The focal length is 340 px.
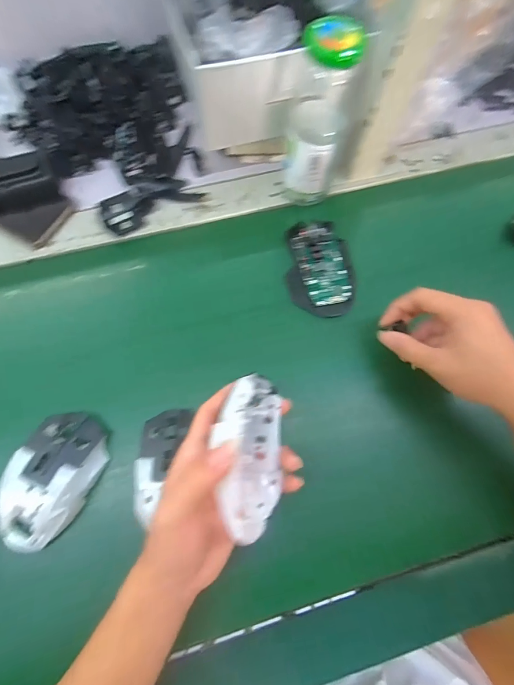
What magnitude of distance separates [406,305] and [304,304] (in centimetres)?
10.6

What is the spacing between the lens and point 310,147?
1.109 ft

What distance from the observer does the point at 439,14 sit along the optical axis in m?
0.262

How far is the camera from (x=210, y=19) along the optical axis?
0.295 meters

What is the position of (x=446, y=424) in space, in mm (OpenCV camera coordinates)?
(211, 92, 380)

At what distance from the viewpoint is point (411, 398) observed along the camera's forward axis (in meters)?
0.404

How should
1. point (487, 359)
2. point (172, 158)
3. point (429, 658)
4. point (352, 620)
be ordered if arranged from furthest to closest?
point (172, 158)
point (429, 658)
point (352, 620)
point (487, 359)

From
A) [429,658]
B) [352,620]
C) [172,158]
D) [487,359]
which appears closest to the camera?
[487,359]

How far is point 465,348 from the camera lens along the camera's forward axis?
0.905ft

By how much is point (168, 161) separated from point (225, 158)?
0.071m

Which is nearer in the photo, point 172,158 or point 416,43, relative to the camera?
point 416,43

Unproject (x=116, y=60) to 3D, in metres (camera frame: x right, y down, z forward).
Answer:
(-0.177, -0.353, 0.427)

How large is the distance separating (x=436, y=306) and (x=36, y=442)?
36.8 cm

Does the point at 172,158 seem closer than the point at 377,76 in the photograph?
No

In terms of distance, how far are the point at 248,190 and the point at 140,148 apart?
0.494ft

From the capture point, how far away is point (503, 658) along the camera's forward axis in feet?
1.231

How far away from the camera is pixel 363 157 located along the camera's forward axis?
0.399 metres

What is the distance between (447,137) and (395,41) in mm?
219

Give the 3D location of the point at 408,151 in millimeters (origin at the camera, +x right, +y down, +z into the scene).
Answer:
(203, -255, 455)

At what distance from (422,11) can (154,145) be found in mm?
311

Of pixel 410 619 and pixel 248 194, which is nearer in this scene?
pixel 410 619

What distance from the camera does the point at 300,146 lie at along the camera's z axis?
1.111 ft

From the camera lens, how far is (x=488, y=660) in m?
0.381
